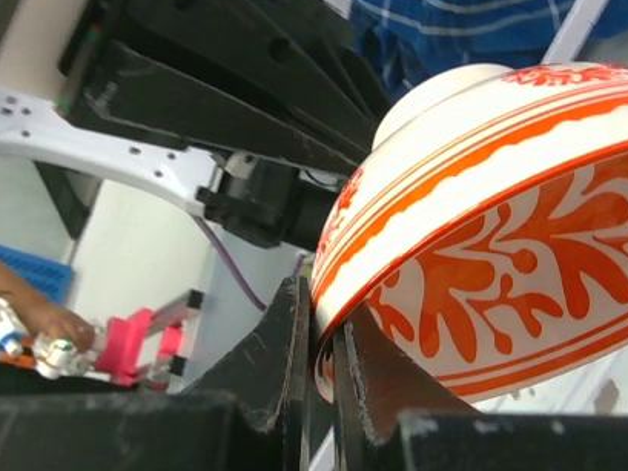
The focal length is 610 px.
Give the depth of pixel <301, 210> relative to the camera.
~54.4 cm
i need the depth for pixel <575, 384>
~30.7 cm
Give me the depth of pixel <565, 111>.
~10.0 cm
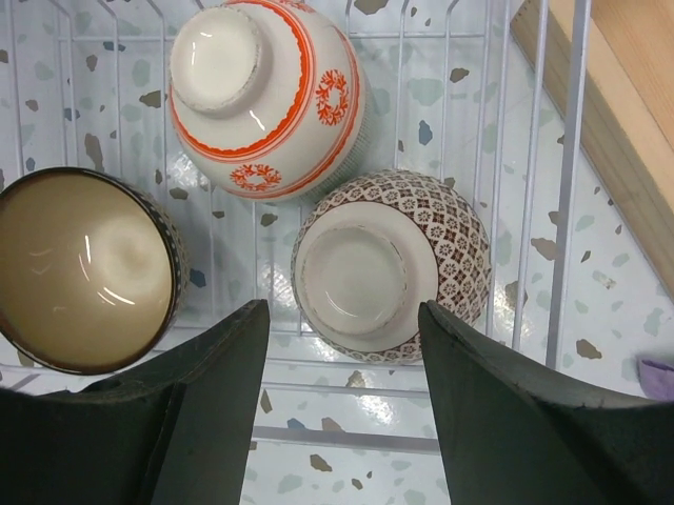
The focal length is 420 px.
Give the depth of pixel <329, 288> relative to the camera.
~19.2 cm
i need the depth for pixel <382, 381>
~29.8 cm
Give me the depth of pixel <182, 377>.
~8.0 cm
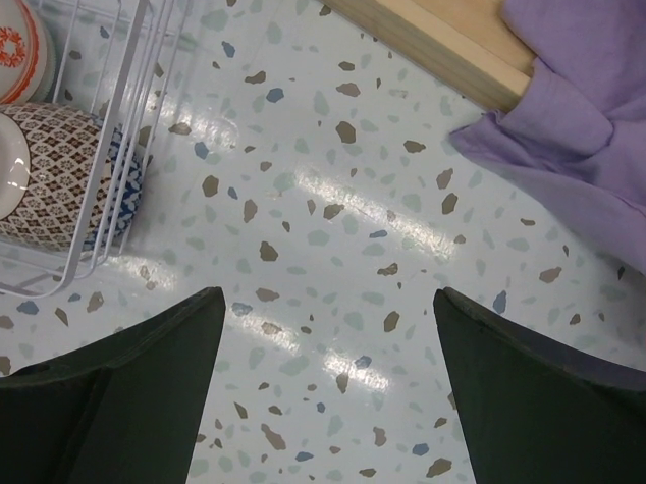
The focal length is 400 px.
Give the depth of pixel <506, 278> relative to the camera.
~36.5 cm
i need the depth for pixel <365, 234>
~36.2 cm
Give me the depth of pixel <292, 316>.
~36.4 cm
